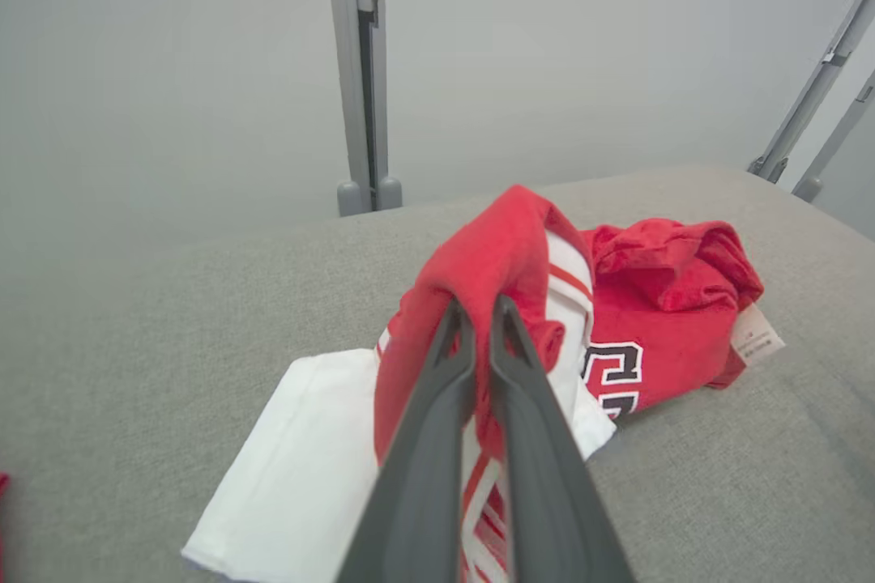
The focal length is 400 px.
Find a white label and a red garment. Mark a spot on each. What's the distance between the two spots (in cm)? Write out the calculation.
White label: at (757, 341), depth ≈ 24.7 cm
Red garment: at (677, 284), depth ≈ 22.2 cm
Difference across the image ≈ 7.3 cm
Depth difference = 24.7 − 22.2 = 2.5 cm
Total distance = √(difference across the image² + depth difference²) = √(7.3² + 2.5²) = 7.7 cm
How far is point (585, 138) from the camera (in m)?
0.80
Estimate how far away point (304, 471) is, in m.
0.20
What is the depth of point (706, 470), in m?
0.23
